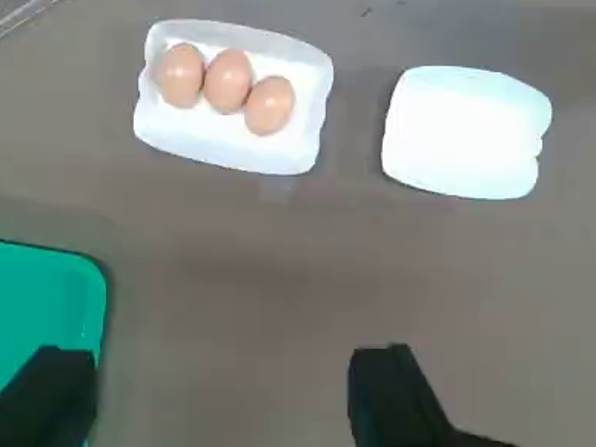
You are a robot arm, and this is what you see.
The physical width of the white snack box near column 466, row 134 comes out to 0.143 m.
In camera coordinates, the white snack box near column 466, row 134 has a depth of 0.548 m.
